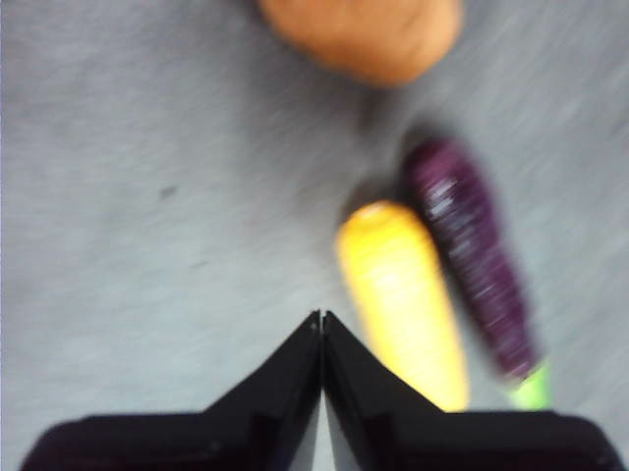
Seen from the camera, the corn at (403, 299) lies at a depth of twenty-two centimetres.
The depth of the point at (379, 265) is twenty-one centimetres.
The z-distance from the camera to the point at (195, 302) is twenty-two centimetres.
